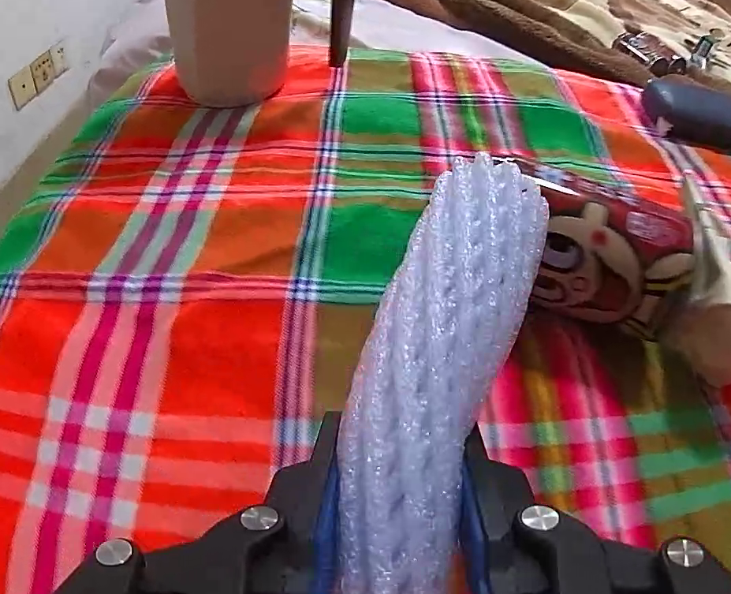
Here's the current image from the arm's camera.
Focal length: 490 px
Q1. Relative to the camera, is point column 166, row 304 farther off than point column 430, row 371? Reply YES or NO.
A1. YES.

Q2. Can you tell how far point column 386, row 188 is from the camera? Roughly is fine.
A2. About 219 millimeters.

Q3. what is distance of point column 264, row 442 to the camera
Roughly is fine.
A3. About 139 millimeters.

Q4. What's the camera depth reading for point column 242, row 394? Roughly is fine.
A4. About 148 millimeters.

